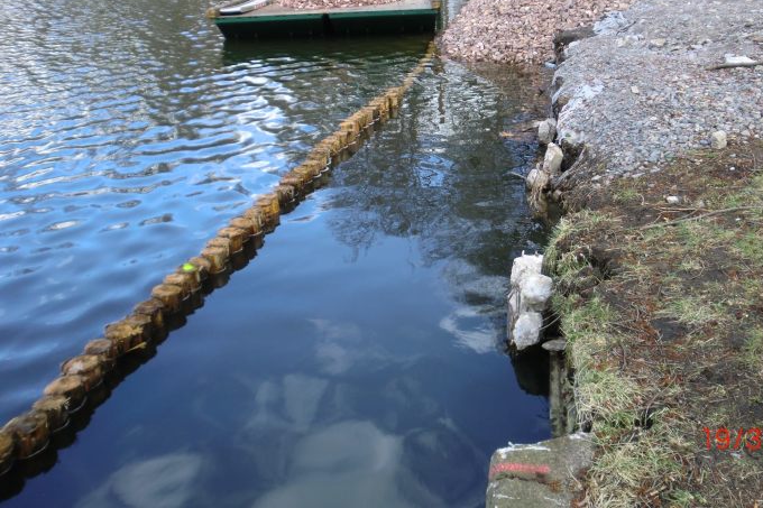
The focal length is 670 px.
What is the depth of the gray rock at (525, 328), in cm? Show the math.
Endpoints: (524, 311), (524, 349)
Real size ≈ 18.4 cm
Size in the image = 349 - 311 = 38 px
Depth = focal length · real size / size in the image = 670 · 18.4 / 38 = 324.4 cm
